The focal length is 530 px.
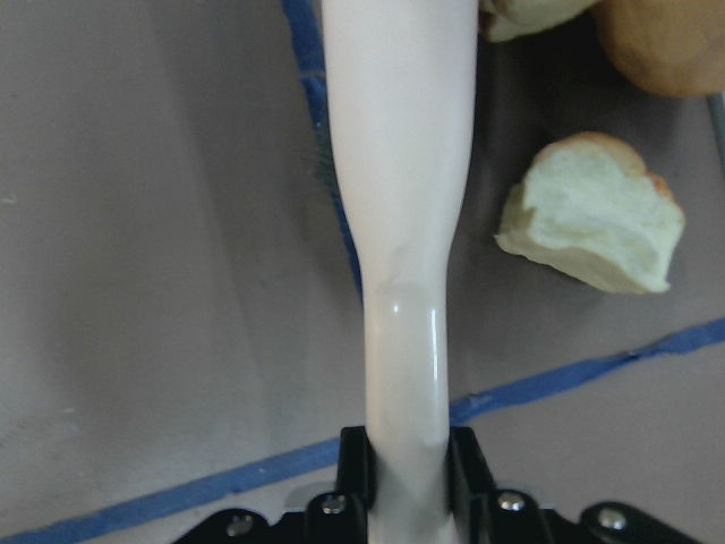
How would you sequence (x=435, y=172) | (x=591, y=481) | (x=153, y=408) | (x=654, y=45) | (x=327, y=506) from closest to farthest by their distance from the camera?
1. (x=327, y=506)
2. (x=435, y=172)
3. (x=654, y=45)
4. (x=153, y=408)
5. (x=591, y=481)

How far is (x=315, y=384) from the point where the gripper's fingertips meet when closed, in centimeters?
4.8

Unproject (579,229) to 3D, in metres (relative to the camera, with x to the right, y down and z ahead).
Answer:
(0.066, -0.014, 0.163)

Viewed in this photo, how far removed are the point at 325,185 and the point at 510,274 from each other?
0.076 metres

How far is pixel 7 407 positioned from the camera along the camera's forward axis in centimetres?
18.3

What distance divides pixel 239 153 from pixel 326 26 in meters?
0.064

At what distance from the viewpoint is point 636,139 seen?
19.8cm

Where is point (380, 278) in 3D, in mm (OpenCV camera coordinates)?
(4, 1, 137)

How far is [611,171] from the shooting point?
16.8cm

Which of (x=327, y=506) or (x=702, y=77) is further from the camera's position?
(x=702, y=77)

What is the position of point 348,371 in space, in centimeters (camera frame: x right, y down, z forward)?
(-0.6, 3.6, 19.5)

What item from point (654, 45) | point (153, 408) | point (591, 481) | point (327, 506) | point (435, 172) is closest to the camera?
point (327, 506)

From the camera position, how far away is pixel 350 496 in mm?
112

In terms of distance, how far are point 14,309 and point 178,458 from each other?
3.02 inches

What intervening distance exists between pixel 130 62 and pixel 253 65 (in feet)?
0.133

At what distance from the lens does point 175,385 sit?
0.188 meters

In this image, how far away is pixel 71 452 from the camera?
18.7 cm

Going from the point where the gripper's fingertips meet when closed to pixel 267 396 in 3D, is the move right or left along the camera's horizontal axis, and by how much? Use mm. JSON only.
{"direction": "left", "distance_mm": 48}

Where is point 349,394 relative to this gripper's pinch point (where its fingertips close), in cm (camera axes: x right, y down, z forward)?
(-1.8, -1.2, 3.5)

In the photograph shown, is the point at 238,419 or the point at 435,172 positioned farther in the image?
the point at 238,419

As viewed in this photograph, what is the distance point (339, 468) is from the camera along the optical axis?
4.97 inches

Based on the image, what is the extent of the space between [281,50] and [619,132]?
12.8 cm

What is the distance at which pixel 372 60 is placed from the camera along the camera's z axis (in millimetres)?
128

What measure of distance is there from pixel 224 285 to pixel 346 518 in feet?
0.341

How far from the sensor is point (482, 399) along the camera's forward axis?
0.660 feet

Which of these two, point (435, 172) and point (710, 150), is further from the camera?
point (710, 150)

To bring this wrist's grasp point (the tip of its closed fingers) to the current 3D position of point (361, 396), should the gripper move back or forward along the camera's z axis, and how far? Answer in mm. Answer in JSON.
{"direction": "forward", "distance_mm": 36}
